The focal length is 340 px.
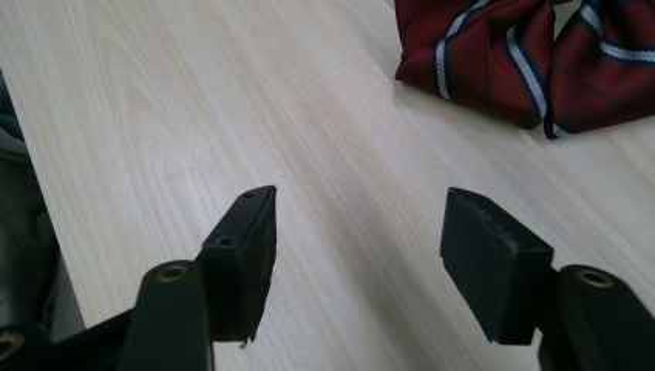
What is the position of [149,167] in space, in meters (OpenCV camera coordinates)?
(-0.095, -0.009, 0.178)

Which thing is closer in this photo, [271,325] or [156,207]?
[271,325]

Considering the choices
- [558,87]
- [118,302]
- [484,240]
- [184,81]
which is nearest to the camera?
[484,240]

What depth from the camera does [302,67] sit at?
0.584 ft

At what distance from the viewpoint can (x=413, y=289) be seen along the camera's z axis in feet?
0.473

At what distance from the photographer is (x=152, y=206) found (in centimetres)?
17.2

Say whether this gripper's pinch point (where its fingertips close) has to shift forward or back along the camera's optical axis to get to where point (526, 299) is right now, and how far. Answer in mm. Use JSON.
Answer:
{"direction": "back", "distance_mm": 42}

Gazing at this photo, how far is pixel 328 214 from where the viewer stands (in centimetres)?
15.8

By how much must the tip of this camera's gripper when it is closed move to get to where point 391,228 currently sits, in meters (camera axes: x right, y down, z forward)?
(0.020, 0.013, 0.039)

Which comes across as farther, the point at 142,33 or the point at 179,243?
the point at 142,33

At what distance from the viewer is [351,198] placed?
0.158 meters

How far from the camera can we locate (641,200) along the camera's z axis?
0.139 metres

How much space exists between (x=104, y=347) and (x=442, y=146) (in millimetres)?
143

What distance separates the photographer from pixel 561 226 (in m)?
0.141

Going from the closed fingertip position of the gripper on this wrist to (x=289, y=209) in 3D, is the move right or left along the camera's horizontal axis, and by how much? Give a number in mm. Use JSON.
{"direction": "left", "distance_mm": 27}

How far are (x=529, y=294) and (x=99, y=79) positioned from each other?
0.234m

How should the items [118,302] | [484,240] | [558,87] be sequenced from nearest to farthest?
[484,240] < [558,87] < [118,302]

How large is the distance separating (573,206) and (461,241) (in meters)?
0.087

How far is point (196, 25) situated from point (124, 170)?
0.306 ft

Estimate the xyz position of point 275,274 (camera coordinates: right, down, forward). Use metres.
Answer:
(-0.024, 0.041, 0.155)

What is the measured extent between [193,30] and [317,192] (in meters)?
0.124

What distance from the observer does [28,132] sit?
196 millimetres

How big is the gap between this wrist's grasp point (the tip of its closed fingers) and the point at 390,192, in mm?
48

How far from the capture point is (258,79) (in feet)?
0.591

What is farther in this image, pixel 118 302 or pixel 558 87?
pixel 118 302

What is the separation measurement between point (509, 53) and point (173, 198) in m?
0.171

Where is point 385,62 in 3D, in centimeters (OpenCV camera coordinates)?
(3.0, -6.3, 17.2)
